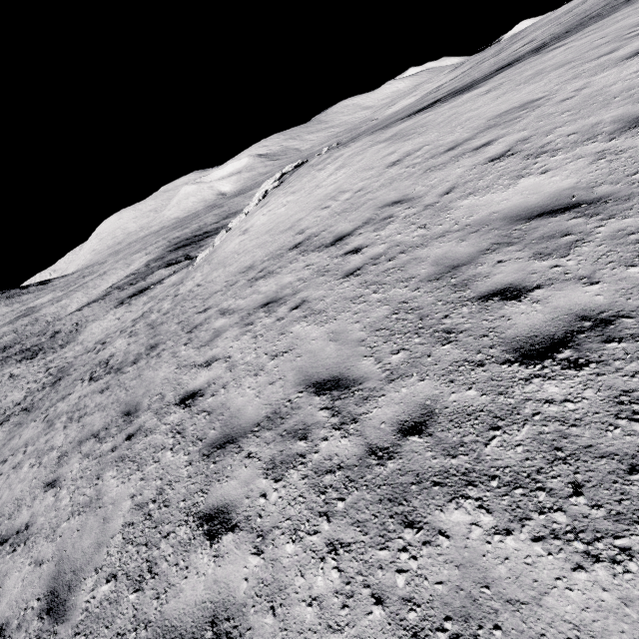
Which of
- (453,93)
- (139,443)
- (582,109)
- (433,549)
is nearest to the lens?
(433,549)

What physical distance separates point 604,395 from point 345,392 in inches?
92.4

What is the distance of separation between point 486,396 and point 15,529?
8564mm

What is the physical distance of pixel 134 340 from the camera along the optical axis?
47.3 feet

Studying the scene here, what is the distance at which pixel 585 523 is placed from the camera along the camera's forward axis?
187 centimetres

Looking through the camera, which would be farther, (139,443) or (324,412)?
(139,443)

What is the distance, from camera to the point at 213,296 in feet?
37.9

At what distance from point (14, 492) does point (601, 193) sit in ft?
43.1

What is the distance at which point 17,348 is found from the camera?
4534 cm

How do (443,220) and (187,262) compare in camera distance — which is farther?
(187,262)

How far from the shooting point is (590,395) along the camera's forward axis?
2426 millimetres

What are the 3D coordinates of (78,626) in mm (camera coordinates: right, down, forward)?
(-2488, 3168, 3297)

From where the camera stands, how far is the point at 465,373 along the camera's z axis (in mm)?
3156

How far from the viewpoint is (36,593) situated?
13.6 feet

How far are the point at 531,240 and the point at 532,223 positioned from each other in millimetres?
507

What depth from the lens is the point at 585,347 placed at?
108 inches

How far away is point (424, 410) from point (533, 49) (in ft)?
65.3

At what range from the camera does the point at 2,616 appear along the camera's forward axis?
4.17 metres

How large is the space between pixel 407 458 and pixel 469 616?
1.07 m

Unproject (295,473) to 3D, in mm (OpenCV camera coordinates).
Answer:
(-254, 1601, 3316)

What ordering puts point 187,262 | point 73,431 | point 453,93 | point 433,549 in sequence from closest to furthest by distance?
1. point 433,549
2. point 73,431
3. point 453,93
4. point 187,262

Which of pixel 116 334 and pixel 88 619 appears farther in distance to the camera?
pixel 116 334

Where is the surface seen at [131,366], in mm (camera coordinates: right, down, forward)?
(-6346, 1599, 10773)
